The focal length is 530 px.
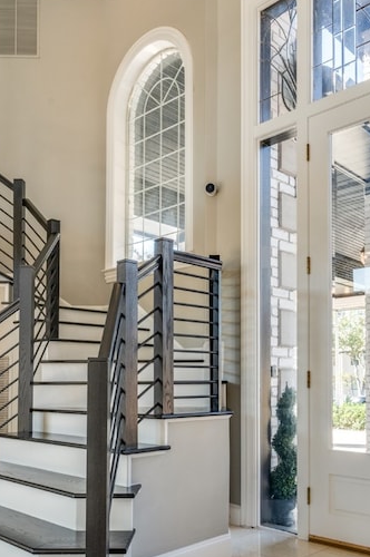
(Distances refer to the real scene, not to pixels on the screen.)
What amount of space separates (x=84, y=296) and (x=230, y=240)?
2251mm

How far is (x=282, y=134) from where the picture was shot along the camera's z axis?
4051 mm

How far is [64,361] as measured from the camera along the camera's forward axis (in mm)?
4087

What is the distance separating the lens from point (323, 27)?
387 centimetres

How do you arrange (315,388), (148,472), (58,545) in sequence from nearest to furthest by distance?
(58,545)
(148,472)
(315,388)

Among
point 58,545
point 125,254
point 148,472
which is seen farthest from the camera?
point 125,254

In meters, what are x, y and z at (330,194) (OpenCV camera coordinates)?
(0.99, -0.55, 3.63)

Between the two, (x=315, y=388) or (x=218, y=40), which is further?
(x=218, y=40)

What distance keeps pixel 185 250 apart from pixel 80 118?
2.29m

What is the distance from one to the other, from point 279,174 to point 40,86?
3387 millimetres

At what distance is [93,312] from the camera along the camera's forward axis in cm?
491

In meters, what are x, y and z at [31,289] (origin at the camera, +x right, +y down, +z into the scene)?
(-1.00, 0.09, 3.62)

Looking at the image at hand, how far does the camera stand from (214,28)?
470 cm

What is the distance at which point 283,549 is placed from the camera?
3.18 meters

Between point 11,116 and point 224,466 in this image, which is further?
point 11,116

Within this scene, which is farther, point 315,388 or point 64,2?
point 64,2

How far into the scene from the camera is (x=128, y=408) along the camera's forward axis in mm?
2908

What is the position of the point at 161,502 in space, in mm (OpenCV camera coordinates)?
(-136, 1279, 2896)

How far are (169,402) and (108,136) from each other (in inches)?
149

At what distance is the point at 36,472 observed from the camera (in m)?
2.99

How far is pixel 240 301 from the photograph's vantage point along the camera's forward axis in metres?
4.02

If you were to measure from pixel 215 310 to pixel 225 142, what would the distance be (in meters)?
1.49

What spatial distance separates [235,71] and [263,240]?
4.54 feet
